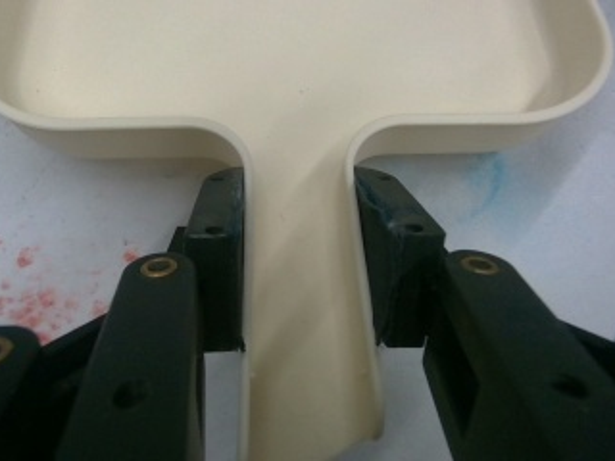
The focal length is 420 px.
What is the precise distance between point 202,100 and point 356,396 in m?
0.09

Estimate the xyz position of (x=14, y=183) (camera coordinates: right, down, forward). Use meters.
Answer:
(-0.094, -0.015, 0.126)

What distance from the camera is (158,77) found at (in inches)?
4.62

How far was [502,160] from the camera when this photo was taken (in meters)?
0.14

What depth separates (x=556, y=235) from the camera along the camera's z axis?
0.440 feet

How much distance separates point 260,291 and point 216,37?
3.03 inches

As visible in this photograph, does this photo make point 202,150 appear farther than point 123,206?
No

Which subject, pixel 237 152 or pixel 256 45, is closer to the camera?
pixel 237 152

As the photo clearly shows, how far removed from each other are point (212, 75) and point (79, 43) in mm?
42

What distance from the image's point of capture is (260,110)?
11.7 centimetres

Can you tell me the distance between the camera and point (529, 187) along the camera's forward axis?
0.450 feet

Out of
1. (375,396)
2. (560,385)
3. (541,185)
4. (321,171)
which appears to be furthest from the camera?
(541,185)

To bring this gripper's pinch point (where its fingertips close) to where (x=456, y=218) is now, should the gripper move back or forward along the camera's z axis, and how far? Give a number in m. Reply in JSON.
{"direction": "forward", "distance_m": 0.025}

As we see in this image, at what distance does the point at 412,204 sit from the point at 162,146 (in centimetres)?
6.2

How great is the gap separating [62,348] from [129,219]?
2.75 inches

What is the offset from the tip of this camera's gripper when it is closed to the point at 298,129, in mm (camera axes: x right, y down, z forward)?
(1, -24, 9)

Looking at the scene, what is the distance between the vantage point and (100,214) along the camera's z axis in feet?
0.41

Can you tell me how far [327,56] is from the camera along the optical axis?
124 millimetres

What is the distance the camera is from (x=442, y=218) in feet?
0.43

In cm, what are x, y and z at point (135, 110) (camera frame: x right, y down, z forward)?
(-4.9, -3.4, 11.4)

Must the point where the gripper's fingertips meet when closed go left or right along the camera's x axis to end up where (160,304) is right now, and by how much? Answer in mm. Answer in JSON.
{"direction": "left", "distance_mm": 19}

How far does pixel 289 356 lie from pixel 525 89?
0.334 ft

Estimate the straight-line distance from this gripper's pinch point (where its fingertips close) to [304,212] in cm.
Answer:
0.5

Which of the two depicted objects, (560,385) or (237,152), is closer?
(560,385)

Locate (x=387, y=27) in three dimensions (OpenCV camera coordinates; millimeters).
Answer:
(24, -62, 128)

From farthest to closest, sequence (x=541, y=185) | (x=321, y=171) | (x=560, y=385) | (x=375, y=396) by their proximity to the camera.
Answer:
(x=541, y=185) → (x=321, y=171) → (x=375, y=396) → (x=560, y=385)

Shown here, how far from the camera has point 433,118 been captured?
0.10 metres
